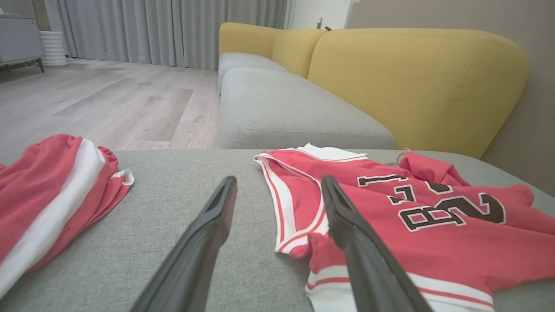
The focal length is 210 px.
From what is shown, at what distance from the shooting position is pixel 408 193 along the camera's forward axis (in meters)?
0.246

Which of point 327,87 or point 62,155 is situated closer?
point 62,155

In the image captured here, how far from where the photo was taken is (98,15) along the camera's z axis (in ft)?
8.485

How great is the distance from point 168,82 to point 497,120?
99.54 inches

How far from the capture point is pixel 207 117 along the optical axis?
4.875 ft

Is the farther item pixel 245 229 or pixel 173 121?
pixel 173 121

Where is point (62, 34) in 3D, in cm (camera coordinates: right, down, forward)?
(-233.2, -141.8, 213.9)

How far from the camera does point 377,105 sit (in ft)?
2.749

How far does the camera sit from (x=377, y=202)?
234 mm

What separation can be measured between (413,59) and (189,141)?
1.056 m

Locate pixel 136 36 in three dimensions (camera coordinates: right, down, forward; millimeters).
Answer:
(-1924, -1763, 2804)

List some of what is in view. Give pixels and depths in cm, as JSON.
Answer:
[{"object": "yellow backrest", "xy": [412, 78], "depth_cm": 69.4}]

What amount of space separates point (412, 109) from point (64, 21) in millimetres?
4021

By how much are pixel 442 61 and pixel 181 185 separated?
30.31 inches

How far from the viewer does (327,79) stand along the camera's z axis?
125.3 cm

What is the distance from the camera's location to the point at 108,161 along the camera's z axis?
228mm

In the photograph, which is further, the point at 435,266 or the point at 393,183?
the point at 393,183

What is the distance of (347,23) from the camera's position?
159.6cm
